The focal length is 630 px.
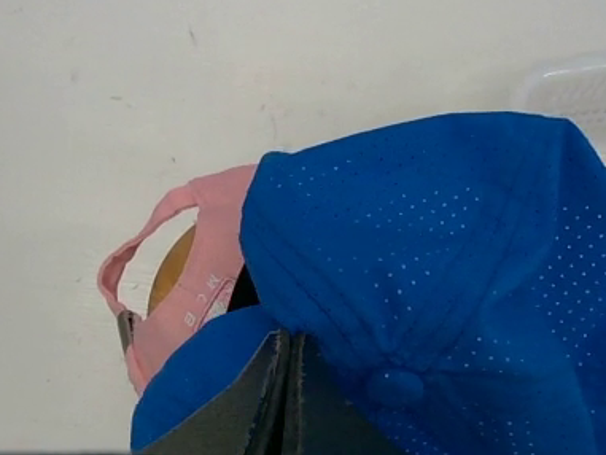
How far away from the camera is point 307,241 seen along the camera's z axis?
0.510 feet

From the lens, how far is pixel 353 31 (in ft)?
1.905

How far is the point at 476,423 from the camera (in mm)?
148

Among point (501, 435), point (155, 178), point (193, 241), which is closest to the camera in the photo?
point (501, 435)

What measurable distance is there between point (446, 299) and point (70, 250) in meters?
0.430

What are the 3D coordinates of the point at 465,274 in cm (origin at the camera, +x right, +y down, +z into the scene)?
(4.0, 1.1, 15.1)

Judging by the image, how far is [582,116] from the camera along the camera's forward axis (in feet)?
1.746

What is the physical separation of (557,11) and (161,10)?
1.214 feet

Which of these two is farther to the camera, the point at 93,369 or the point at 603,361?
the point at 93,369

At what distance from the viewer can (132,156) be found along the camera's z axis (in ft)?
1.762

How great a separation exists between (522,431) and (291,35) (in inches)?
19.11

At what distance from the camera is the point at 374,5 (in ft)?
1.929

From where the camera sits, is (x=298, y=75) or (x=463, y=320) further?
(x=298, y=75)

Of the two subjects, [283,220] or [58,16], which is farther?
[58,16]

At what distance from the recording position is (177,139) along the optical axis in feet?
1.784

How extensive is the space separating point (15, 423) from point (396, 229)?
434mm

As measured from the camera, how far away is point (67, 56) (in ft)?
1.812

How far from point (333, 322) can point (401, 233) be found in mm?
30

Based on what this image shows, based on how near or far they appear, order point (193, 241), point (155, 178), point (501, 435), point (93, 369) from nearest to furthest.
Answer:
point (501, 435) < point (193, 241) < point (93, 369) < point (155, 178)

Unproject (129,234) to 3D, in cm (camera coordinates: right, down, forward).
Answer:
(-14.3, 0.6, 52.1)

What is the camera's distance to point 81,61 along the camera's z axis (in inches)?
21.76

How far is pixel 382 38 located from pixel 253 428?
540mm

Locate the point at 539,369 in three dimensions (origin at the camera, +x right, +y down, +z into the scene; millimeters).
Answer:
(57, 34, 146)
